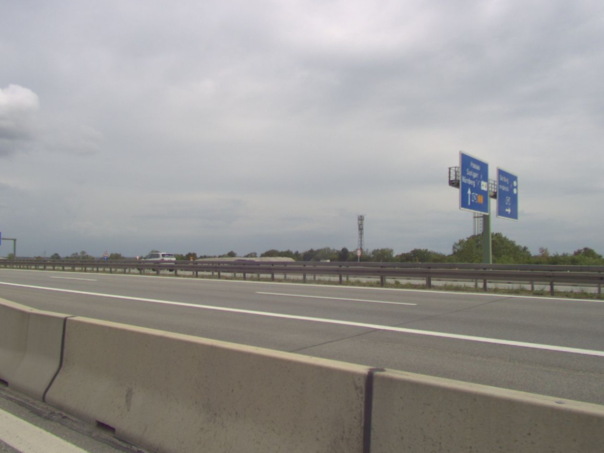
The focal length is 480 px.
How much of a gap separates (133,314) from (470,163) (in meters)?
32.7

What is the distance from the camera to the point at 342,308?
1223 centimetres

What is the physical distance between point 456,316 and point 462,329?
1645 mm

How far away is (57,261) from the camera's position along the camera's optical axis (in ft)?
129

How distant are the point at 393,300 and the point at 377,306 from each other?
1471mm

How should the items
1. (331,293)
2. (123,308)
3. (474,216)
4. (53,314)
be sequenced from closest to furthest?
(53,314) → (123,308) → (331,293) → (474,216)

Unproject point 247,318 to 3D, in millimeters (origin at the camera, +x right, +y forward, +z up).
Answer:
(-1223, 10549, -1986)

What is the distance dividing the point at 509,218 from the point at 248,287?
33542mm

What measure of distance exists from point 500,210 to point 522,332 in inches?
1481

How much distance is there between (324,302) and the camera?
543 inches

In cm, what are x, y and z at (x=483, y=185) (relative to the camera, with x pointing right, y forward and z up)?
(1456, 4065, 313)

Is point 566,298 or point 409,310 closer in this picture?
point 409,310

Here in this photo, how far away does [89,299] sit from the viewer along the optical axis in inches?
602

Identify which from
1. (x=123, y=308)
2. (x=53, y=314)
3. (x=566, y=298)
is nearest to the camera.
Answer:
(x=53, y=314)

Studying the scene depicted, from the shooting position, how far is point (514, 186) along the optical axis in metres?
46.8

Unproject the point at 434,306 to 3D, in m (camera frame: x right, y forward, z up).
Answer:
(3.35, 12.59, -2.00)

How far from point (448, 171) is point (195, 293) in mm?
26038

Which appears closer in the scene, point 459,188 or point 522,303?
point 522,303

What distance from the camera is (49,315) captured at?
1104cm

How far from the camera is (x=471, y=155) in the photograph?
127ft

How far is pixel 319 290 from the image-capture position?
17695 millimetres

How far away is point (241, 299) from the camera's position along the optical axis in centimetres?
1459

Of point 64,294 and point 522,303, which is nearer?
point 522,303
